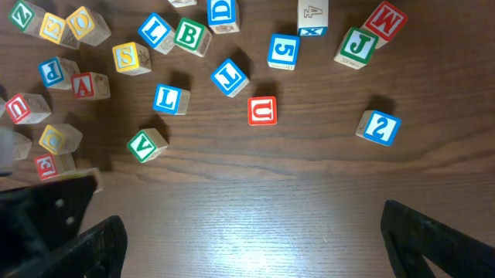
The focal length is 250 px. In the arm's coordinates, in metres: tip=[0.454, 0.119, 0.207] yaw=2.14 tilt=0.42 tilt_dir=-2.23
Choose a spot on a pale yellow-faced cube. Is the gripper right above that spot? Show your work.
Pale yellow-faced cube: at (87, 23)
Spot straight below the gripper: (271, 160)
Error right in the image ≈ -0.217 m
Error up in the image ≈ 0.162 m
Image right, in the arm's axes = (cos(yaw), sin(yaw)) = (cos(2.14), sin(2.14)) = (-0.539, 0.842)
Image up, in the arm's axes = (-sin(yaw), cos(yaw)) = (-0.842, -0.539)
Move = error right * image right + error up * image up = -0.217 * (-0.539, 0.842) + 0.162 * (-0.842, -0.539) = (-0.019, -0.270) m
New position = tip + move = (0.454, 0.119) + (-0.019, -0.270) = (0.435, -0.151) m
Distance to move = sqrt((-0.019)^2 + (-0.270)^2) = 0.271 m
Lined up (within 0.02 m)? 0.271 >= 0.02, so no
